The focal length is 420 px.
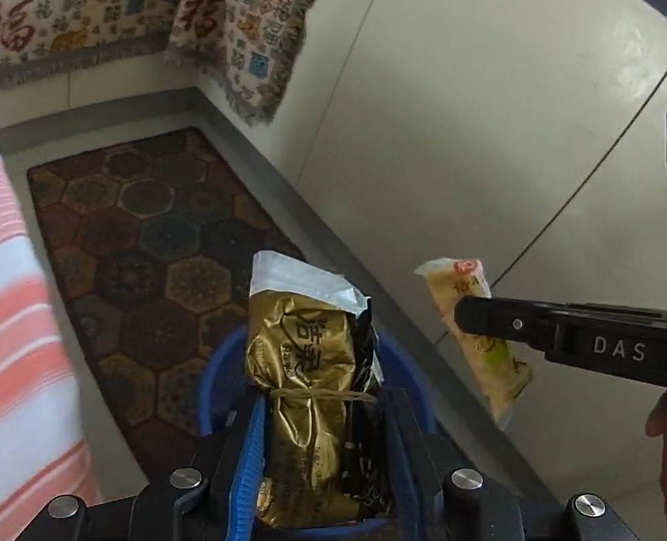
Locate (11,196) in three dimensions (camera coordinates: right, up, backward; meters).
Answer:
(-0.189, 0.047, -0.188)

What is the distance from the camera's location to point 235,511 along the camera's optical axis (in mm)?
65

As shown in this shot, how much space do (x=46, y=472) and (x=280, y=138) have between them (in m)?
0.78

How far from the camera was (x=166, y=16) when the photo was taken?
0.76 metres

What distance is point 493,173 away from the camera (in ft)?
1.69

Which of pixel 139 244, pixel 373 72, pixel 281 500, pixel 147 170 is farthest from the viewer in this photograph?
pixel 147 170

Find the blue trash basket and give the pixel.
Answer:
(219, 381)

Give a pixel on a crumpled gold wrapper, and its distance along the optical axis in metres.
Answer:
[310,408], 0.102 metres

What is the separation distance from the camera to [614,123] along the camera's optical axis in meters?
0.37

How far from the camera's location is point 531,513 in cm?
6.4

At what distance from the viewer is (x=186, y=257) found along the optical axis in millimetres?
766

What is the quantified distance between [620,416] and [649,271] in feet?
0.67

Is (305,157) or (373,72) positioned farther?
(305,157)

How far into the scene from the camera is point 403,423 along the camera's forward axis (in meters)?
0.09

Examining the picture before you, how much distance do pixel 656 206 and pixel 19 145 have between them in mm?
1208

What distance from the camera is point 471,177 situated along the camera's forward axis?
1.771ft

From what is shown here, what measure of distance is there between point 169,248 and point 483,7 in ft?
2.22

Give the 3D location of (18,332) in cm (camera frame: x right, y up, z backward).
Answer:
(-13.9, -2.5, -14.4)

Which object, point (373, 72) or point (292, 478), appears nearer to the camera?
point (292, 478)
